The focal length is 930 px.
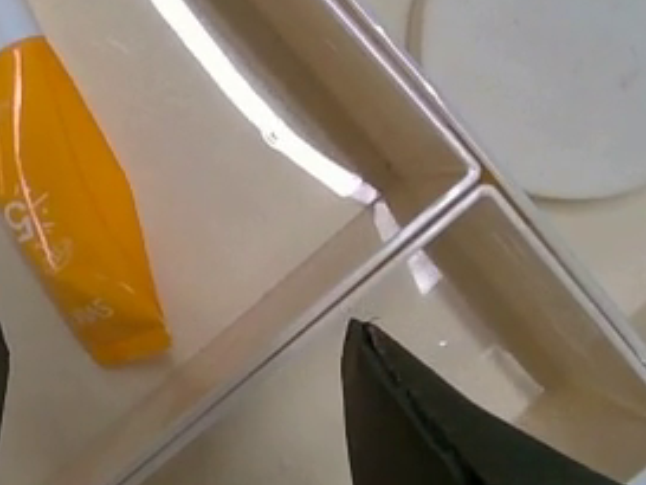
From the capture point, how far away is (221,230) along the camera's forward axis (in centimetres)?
26.6

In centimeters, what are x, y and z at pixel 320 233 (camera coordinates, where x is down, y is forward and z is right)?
(-0.3, 26.9, -0.1)

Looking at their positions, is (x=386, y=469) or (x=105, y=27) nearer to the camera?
(x=386, y=469)

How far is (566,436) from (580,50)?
10.5 cm

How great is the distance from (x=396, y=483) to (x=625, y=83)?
18.6 centimetres

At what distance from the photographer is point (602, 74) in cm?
26.6

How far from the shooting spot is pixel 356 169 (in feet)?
0.882

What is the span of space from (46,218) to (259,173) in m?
0.064

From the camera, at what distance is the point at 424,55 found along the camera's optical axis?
0.856 ft

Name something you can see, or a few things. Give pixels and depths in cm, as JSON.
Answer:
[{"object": "orange tube", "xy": [43, 195], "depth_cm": 23.2}, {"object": "round puff", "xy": [576, 46], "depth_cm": 26.5}]

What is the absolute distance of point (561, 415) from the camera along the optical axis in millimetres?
262

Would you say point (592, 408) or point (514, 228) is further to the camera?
point (592, 408)

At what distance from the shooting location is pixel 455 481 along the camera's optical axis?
0.088 meters

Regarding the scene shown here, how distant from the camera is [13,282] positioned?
260 millimetres

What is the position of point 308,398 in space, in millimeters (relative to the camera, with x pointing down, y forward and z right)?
(45, 271, -5)

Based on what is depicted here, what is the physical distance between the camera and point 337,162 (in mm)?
269

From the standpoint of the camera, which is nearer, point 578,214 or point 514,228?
point 514,228

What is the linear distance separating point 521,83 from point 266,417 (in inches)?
4.66
